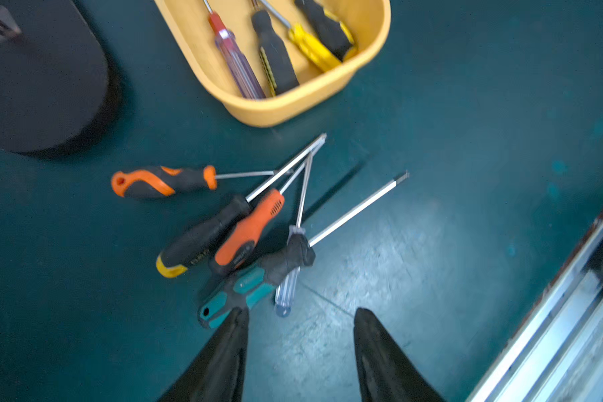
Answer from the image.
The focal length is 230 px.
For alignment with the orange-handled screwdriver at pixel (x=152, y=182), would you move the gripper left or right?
left
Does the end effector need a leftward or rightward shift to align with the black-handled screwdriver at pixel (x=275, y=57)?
left
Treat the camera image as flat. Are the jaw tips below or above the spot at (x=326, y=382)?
above
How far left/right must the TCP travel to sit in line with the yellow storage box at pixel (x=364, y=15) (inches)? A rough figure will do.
right 2 in
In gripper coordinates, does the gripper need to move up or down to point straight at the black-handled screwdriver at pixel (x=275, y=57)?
up
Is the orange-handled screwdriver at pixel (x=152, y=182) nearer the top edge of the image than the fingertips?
yes
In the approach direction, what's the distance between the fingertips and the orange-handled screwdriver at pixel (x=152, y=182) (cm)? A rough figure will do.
11 cm
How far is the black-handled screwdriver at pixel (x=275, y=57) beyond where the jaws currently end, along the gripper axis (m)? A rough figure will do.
0.17 m
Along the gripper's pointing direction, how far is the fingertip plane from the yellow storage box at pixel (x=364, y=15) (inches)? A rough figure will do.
7 in
